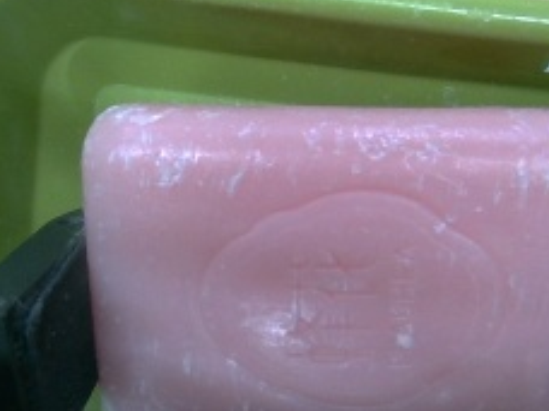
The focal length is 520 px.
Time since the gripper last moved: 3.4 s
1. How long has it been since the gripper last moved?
3.4 seconds
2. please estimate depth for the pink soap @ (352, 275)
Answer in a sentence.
The camera is 2.7 in from the pink soap @ (352, 275).
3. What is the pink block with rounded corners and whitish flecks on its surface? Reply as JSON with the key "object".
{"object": "bar of soap"}
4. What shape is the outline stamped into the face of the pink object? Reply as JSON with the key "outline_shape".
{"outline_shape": "oval"}
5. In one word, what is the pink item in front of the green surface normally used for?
Washing
